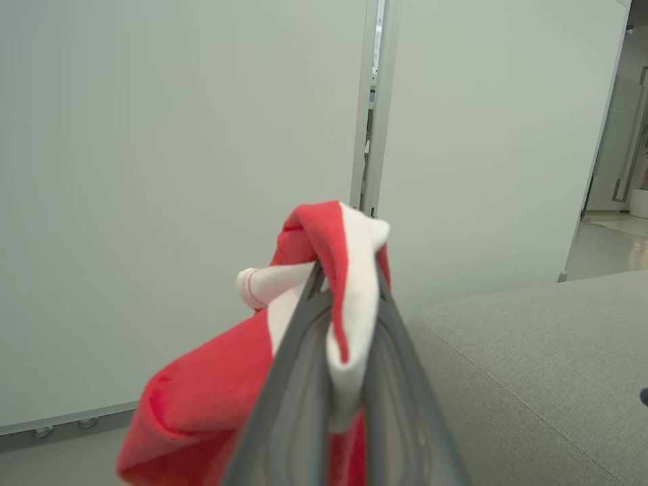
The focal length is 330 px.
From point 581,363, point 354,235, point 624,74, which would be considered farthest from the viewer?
point 624,74

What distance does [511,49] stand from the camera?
0.87m

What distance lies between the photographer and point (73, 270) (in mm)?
614

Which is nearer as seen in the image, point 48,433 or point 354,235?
point 354,235

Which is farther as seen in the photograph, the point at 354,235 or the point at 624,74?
the point at 624,74

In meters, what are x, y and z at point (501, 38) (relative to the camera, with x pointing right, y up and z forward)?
(0.481, 0.553, 0.842)

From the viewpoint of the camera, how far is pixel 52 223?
579mm

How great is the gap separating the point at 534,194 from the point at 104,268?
1.23 m

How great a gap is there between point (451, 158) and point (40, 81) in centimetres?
89.6

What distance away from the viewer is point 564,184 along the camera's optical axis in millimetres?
1132

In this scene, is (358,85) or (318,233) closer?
(318,233)

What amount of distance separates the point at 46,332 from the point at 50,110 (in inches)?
15.90

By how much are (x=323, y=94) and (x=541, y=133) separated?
2.484 ft

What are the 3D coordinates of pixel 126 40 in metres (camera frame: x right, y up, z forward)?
(-0.333, 0.342, 0.544)

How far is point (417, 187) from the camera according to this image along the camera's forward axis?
34.57 inches

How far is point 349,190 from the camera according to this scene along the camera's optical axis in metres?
0.80

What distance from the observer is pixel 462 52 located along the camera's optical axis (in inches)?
31.84

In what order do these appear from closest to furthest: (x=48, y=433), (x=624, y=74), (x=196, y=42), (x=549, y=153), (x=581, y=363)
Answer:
(x=581, y=363), (x=196, y=42), (x=48, y=433), (x=549, y=153), (x=624, y=74)

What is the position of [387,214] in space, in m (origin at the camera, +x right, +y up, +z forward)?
(0.169, 0.076, 0.860)

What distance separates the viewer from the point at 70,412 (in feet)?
2.25

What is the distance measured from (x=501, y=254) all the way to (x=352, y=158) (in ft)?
2.18

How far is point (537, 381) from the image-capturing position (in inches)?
18.04

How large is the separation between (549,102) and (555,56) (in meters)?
0.13
